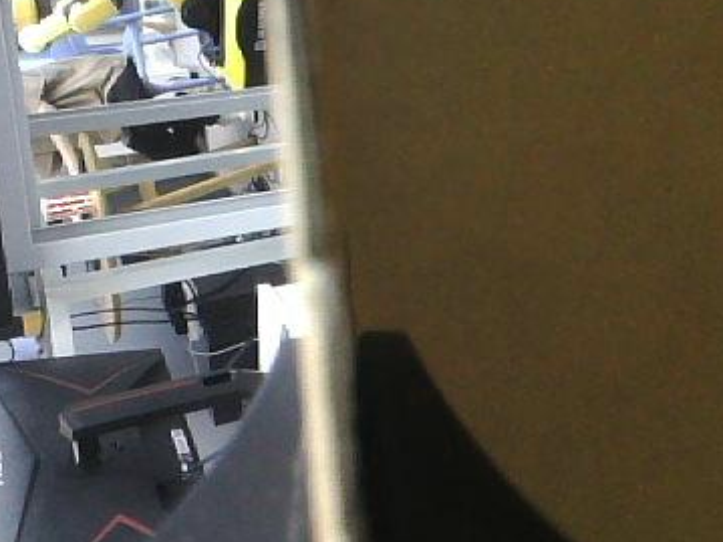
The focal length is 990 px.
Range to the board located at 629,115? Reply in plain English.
The board located at 629,115 has a depth from the camera of 16 centimetres.
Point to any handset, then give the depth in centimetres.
I can't see the handset here.
